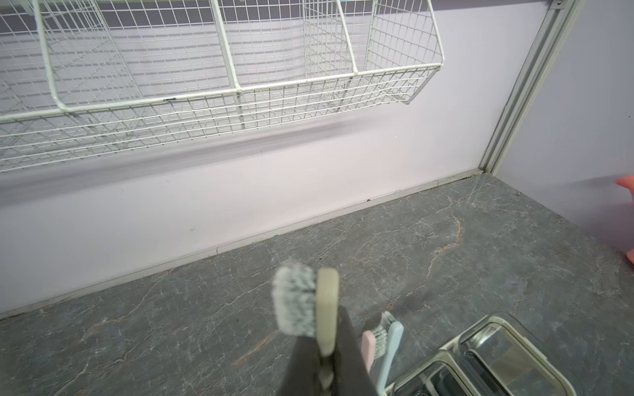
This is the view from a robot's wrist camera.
Between the surface at (101, 171) and the surface at (76, 17), the nearer to the camera turns out to be the surface at (76, 17).
The direct distance between the surface at (76, 17) and the surface at (101, 171) works out to 7.3 inches.
Taking the surface at (84, 113) as the reference, the surface at (193, 159) is farther away by 8.5 inches.
Looking through the camera, the surface at (180, 379) is about 11.3 inches away.
Taking depth into account, the surface at (84, 113) and the surface at (145, 228) are 12.0 inches apart.
From where the picture was taken, the surface at (145, 228) is about 15.6 inches away.
Along the camera's viewing axis, the surface at (200, 377) is 11.4 inches out.
Between the surface at (193, 159) and the surface at (200, 377), the distance is 11.6 inches.
